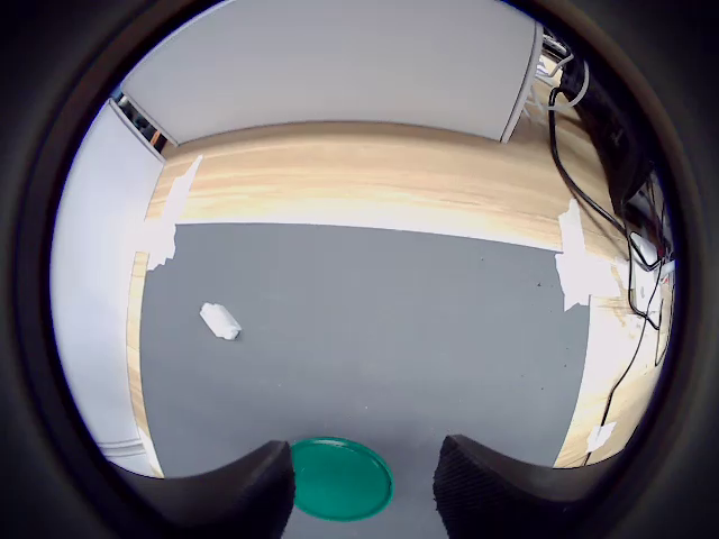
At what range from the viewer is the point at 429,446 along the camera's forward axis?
0.18 metres

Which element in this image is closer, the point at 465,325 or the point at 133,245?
the point at 465,325

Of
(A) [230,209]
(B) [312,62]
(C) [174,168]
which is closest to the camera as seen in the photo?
(B) [312,62]

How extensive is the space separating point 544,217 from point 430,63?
0.469 feet

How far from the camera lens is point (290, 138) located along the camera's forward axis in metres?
0.24

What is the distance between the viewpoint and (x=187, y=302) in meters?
0.22

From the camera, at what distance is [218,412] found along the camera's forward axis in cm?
19.6

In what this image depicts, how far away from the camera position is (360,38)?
0.13 meters

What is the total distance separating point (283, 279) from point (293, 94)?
0.14 m

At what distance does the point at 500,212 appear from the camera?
20.5 cm

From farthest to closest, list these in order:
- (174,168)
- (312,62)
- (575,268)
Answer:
(174,168) > (575,268) > (312,62)

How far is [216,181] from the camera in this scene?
240 mm

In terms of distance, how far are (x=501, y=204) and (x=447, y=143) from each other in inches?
2.58

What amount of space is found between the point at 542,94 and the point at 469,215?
22.7cm

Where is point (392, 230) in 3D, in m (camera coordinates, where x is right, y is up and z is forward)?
(0.020, 0.032, 0.210)

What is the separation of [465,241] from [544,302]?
0.07m

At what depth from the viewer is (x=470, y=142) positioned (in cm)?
22.1

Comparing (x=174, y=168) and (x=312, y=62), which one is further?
(x=174, y=168)

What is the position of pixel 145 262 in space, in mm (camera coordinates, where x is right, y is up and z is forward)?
(-215, 16, 234)

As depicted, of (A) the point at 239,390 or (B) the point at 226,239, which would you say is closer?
(A) the point at 239,390

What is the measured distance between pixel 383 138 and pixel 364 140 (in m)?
0.01

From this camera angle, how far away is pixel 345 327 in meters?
0.20

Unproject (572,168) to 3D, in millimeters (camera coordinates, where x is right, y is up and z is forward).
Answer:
(199, 104, 205)
